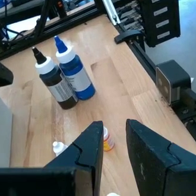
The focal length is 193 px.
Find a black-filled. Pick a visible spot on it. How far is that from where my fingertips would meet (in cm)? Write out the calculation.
Where the fingertips would meet: at (112, 125), depth ≈ 11.0 cm
Black-filled: at (55, 83), depth ≈ 30.1 cm
Forward = object depth − fingertip depth = 30.1 − 11.0 = 19.1 cm
Right of the fingertips ≈ -7.1 cm
Down from the fingertips ≈ -3.0 cm
Straight-line distance = √(forward² + right² + down²) = √(19.1² + (-7.1)² + (-3.0)²) = 20.6 cm
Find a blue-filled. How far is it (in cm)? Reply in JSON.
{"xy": [75, 74], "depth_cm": 30.9}
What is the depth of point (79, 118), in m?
0.32
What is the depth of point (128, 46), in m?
0.42
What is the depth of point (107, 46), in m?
0.45
